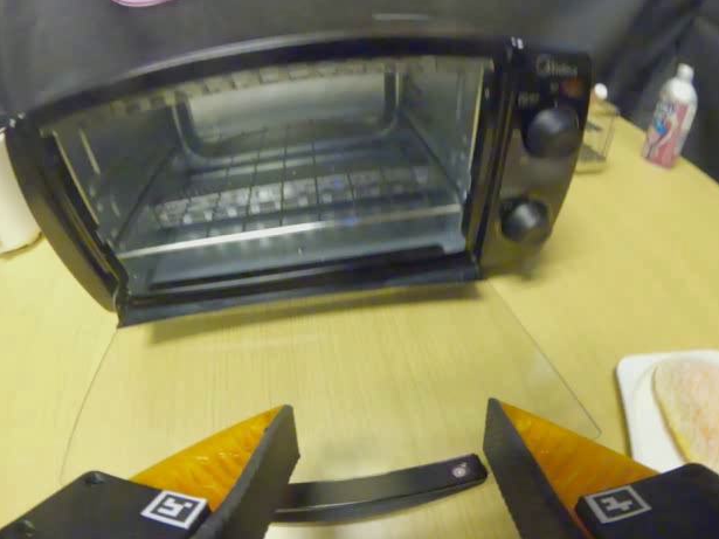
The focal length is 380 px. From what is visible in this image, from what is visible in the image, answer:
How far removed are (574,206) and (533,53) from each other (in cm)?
27.2

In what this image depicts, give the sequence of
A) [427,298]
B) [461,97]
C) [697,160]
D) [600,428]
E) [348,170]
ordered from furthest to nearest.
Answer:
[697,160] → [348,170] → [427,298] → [461,97] → [600,428]

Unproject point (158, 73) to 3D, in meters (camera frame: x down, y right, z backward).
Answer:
(-0.111, -0.104, -0.148)

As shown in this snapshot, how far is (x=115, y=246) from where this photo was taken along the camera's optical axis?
0.222 metres

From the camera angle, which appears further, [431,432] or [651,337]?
[651,337]

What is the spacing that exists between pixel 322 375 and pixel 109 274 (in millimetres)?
166

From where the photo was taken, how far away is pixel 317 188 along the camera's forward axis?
31.4 centimetres

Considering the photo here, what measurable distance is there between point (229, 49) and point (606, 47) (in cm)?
84.6

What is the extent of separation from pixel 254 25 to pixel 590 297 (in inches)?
26.83

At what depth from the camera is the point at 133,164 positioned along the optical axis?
24.7 cm

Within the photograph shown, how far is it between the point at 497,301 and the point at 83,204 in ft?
0.986

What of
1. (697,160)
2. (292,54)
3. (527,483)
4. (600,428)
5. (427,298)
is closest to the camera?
(527,483)

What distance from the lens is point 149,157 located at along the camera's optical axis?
0.273 m

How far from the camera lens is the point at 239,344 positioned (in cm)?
26.3

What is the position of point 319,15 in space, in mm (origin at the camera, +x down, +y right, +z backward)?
(-496, -83, -516)

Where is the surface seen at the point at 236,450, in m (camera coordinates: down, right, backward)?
(0.068, -0.042, -0.108)

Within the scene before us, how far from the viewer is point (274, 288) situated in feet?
0.838

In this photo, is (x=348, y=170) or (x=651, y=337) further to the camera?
(x=348, y=170)

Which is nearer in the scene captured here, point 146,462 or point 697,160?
point 146,462

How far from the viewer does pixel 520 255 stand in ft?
0.914

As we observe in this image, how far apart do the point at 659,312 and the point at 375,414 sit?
9.91 inches

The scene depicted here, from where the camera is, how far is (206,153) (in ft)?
1.197

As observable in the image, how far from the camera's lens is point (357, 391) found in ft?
0.752
